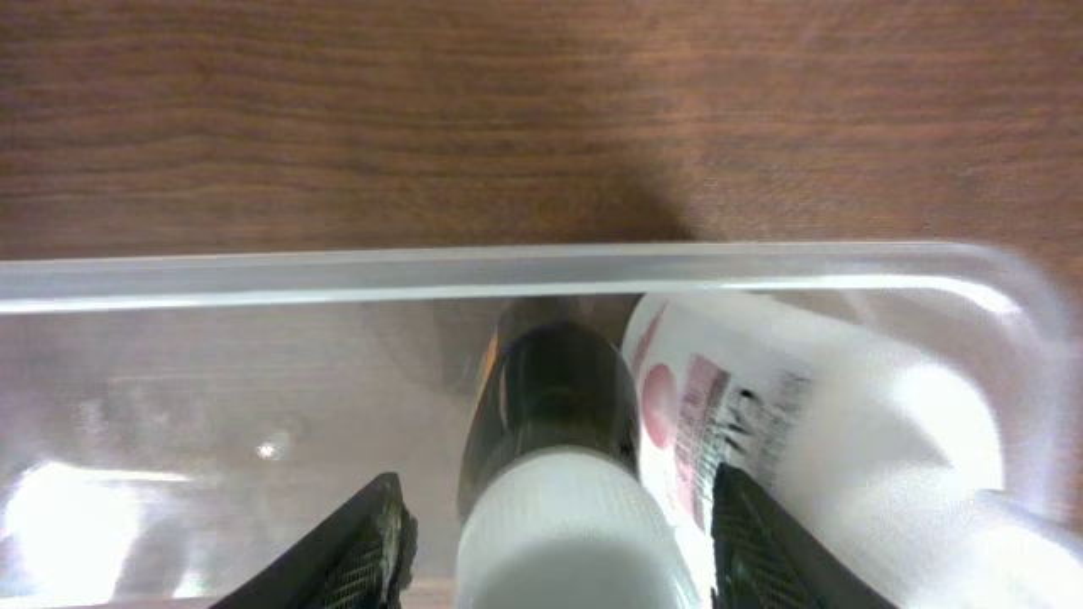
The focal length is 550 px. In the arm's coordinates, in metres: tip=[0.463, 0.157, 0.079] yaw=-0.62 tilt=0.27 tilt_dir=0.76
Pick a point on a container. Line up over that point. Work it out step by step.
Container: at (227, 381)
Where the gripper would land: (535, 504)
Offset right in the image ≈ -0.095 m
Offset up in the image ≈ -0.004 m
Image right, in the arm's axes = (cos(yaw), sin(yaw)) = (cos(-0.62), sin(-0.62)) = (0.814, -0.581)
Image up, in the arm's axes = (-sin(yaw), cos(yaw)) = (0.581, 0.814)
Move = offset right · image right + offset up · image up = -0.095 · (0.814, -0.581) + (-0.004) · (0.581, 0.814) = (-0.080, 0.052) m
New position = tip + move = (0.463, 0.157) + (-0.080, 0.052) = (0.383, 0.209) m
Length of the move = √((-0.080)² + 0.052²) = 0.095 m
Already lined up (within 0.02 m)? 0.095 ≥ 0.02, so no
